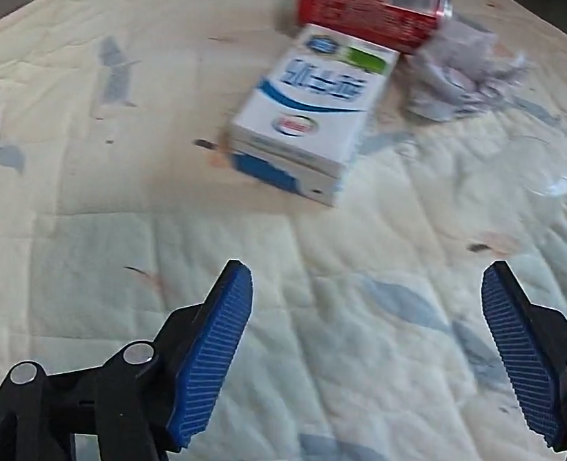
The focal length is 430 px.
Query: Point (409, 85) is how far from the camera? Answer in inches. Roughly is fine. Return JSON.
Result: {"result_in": 12}
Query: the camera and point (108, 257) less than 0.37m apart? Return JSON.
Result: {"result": true}
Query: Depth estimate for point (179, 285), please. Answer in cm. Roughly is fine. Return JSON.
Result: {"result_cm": 22}
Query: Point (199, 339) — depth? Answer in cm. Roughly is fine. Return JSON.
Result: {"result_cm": 9}
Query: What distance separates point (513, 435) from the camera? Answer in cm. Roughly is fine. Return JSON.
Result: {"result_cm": 18}
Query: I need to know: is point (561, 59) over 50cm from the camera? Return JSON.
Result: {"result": false}
